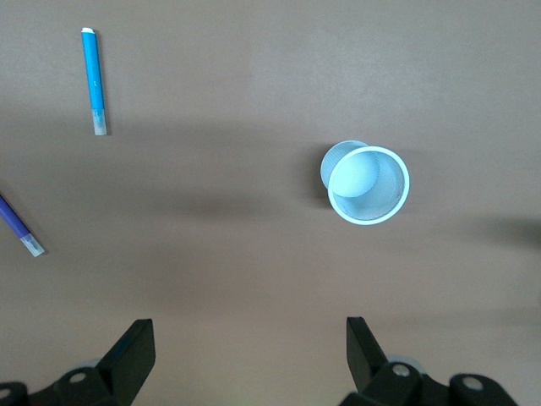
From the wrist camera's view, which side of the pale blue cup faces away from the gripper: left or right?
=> right
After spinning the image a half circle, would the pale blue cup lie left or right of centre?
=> left
